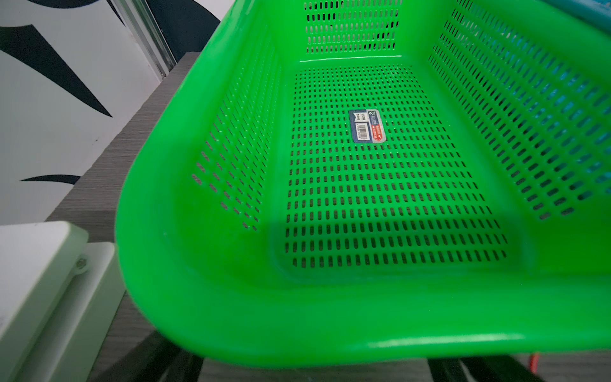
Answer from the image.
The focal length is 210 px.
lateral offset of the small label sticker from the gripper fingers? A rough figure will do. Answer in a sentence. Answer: My estimate is 60 mm right.
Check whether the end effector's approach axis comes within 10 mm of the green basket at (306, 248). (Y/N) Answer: N
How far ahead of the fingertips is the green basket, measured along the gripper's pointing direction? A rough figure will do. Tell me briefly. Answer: Around 55 mm to go.
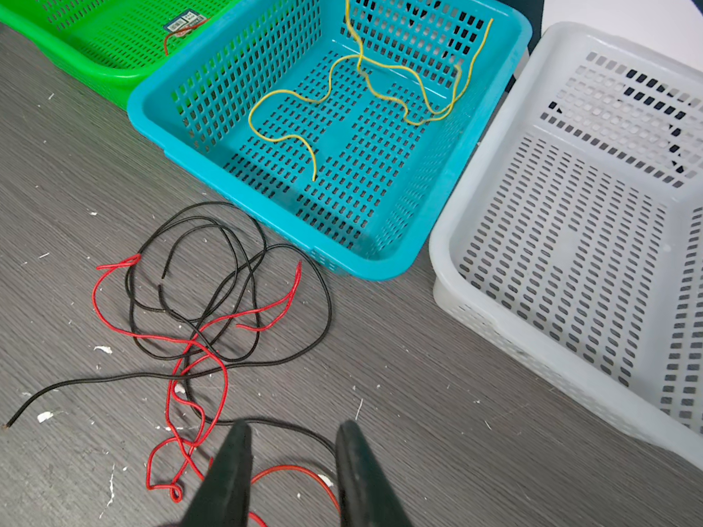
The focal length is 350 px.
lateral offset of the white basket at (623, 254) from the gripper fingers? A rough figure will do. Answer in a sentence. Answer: My estimate is 333 mm right.
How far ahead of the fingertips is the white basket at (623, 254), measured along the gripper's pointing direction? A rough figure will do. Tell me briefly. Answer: Around 258 mm to go.
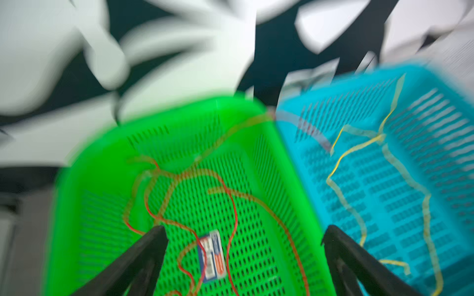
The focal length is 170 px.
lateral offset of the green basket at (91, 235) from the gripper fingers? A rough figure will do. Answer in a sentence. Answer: My estimate is 173 mm left.
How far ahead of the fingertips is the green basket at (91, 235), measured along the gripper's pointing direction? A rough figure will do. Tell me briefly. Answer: Around 62 mm to go.
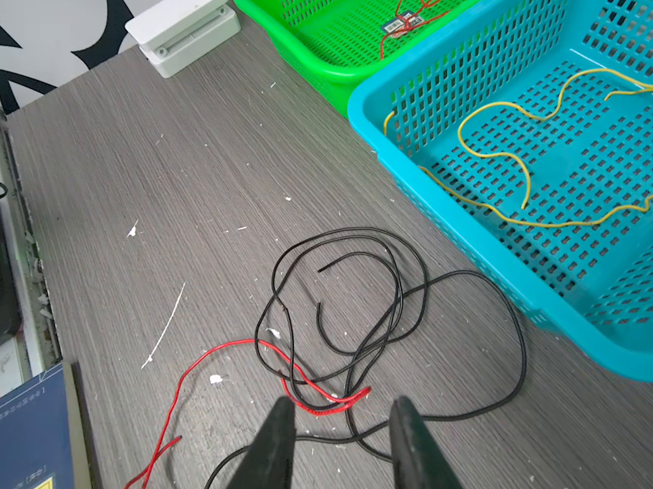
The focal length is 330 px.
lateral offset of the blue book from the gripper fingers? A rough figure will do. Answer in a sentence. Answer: My estimate is 271 mm left.
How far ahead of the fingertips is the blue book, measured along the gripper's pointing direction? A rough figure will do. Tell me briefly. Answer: Around 88 mm to go.
